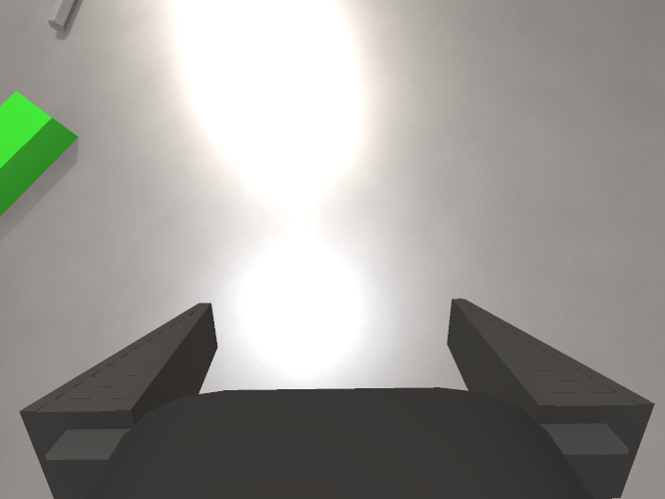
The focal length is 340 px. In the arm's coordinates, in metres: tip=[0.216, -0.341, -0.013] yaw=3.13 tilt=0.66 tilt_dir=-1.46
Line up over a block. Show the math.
Block: pixel (11, 154)
Going straight down, the gripper lands at: (338, 327)
Error right in the image ~ -0.151 m
Error up in the image ~ 0.080 m
Image right, in the arm's axes = (cos(yaw), sin(yaw)) = (cos(3.13), sin(3.13)) = (-1.000, 0.012)
Image up, in the arm's axes = (-sin(yaw), cos(yaw)) = (-0.012, -1.000)
Move = error right * image right + error up * image up = -0.151 * (-1.000, 0.012) + 0.080 * (-0.012, -1.000) = (0.150, -0.082) m
Target = tip + move = (0.216, -0.341) + (0.150, -0.082) = (0.366, -0.423) m
Length of the move = sqrt(0.150**2 + (-0.082)**2) = 0.171 m
Already lined up (within 0.02 m)? 0.171 >= 0.02, so no
